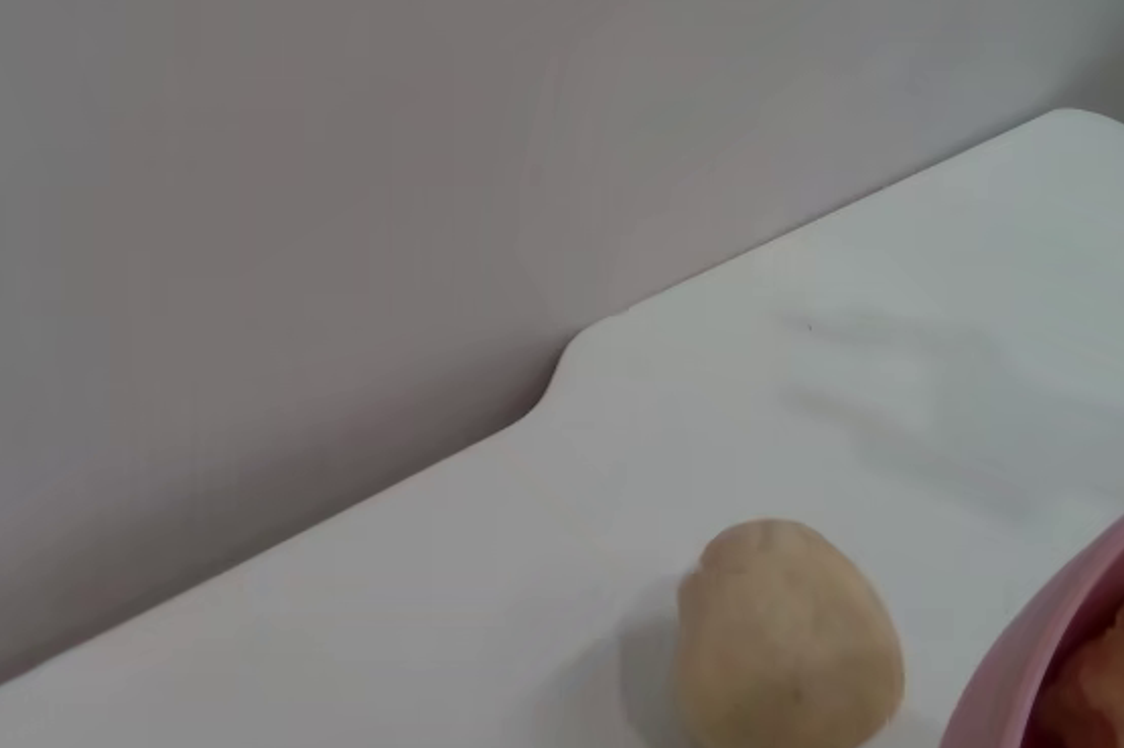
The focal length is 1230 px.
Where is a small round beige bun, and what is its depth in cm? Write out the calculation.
Position in the image: (790, 641)
Edge pixels: (676, 644), (899, 644)
Size in pixels = 899 - 676 = 223 px
True size ≈ 5.5 cm
Distance = focal length * true size / size in pixels = 1230 * 5.5 / 223 = 30.3 cm
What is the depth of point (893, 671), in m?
0.303
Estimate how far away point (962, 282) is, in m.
0.522
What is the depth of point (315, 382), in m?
0.365
